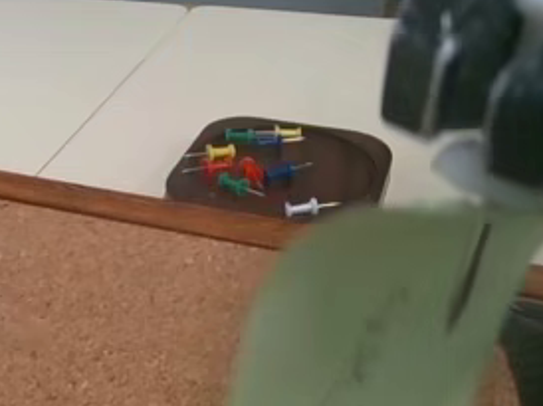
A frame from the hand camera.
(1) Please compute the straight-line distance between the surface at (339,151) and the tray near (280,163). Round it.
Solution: 3 cm
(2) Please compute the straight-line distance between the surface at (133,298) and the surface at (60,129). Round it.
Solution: 16 cm
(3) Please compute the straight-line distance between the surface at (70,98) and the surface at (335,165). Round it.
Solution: 17 cm
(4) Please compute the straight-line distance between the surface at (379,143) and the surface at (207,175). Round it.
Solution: 8 cm
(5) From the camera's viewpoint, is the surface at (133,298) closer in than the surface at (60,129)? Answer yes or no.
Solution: yes
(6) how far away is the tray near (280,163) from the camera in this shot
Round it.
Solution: 35 cm
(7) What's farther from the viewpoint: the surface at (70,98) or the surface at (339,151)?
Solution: the surface at (70,98)
